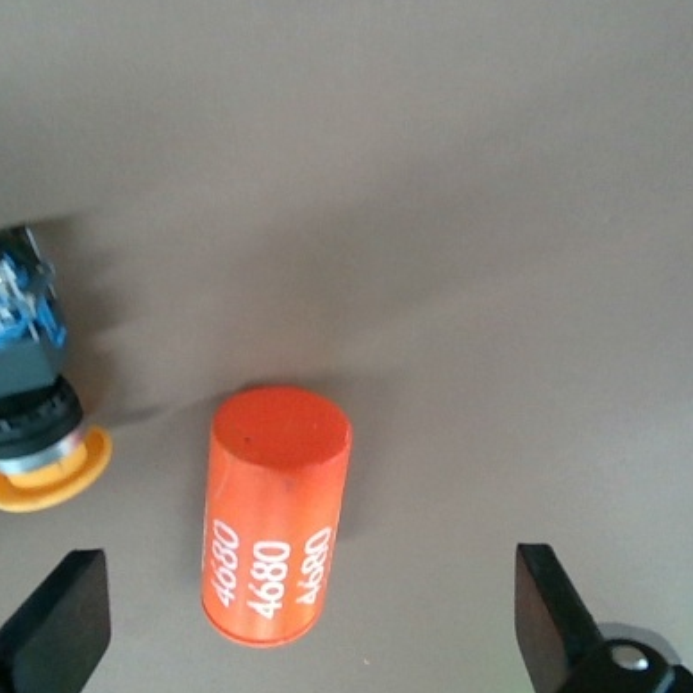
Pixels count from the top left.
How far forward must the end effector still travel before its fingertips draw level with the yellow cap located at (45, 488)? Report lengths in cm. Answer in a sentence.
The approach-axis offset between the TCP and the yellow cap located at (45, 488) is 4.1 cm.
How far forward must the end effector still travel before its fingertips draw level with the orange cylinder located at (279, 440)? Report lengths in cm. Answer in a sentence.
The approach-axis offset between the TCP and the orange cylinder located at (279, 440) is 5.5 cm.
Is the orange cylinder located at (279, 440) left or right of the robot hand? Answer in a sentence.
The orange cylinder located at (279, 440) is positioned to the gripper's left.
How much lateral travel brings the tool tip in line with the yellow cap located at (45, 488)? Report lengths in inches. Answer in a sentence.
For the fingers to line up with the yellow cap located at (45, 488), the hand should shift 3.3 in to the left.
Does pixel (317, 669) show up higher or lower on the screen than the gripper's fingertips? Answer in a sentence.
Pixel (317, 669) is lower in the camera image.
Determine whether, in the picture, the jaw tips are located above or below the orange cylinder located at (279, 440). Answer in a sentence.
The jaw tips appear below the orange cylinder located at (279, 440) in the picture.
